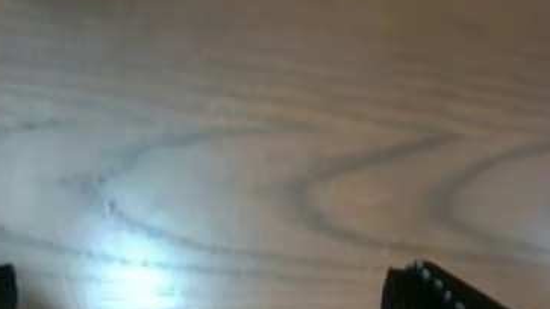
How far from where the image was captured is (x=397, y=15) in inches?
10.53

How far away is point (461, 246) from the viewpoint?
1.101 ft

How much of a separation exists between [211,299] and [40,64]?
160mm

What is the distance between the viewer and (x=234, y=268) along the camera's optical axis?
283 millimetres

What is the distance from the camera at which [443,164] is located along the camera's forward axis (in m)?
0.309

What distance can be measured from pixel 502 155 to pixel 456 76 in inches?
2.51

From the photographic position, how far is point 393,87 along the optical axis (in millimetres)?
281

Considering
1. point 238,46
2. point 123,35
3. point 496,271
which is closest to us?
point 123,35

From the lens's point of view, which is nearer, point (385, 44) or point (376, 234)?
point (385, 44)

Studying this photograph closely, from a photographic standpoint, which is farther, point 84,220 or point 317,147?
point 317,147

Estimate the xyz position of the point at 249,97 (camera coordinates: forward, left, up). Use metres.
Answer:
(0.253, 0.014, 0.029)

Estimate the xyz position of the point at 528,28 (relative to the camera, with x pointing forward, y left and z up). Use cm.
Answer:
(29.9, -14.3, 7.3)

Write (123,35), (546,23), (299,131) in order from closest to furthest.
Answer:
(123,35)
(299,131)
(546,23)

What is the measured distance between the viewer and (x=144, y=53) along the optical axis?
0.745 feet

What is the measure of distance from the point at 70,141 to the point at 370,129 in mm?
161

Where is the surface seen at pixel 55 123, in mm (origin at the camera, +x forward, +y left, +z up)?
(223, 105, 15)

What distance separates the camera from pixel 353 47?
0.265 meters

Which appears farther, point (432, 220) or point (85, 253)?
point (432, 220)

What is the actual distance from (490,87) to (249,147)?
148mm

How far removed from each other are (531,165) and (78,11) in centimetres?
28.5

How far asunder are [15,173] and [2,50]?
5.9cm

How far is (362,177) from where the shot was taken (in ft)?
0.962

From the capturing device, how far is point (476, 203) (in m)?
0.329
